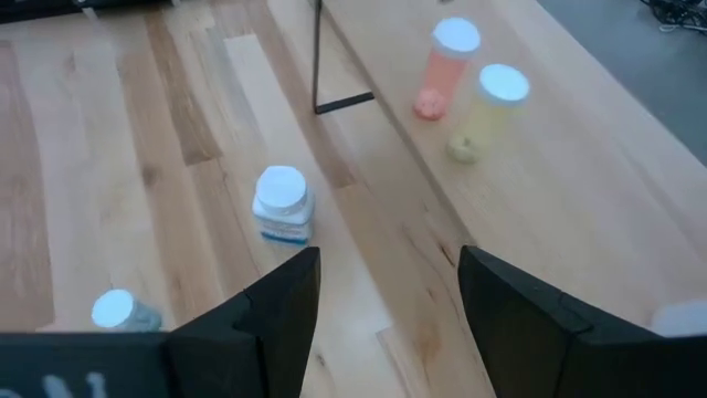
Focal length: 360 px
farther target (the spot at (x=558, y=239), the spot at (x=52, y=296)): The spot at (x=52, y=296)
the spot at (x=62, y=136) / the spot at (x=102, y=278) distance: 7 inches
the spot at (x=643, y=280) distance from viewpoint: 8 inches
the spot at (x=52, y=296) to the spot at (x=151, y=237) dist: 3 inches
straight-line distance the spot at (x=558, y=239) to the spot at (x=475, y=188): 2 inches
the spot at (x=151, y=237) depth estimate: 13 inches
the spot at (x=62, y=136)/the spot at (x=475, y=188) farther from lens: The spot at (x=62, y=136)
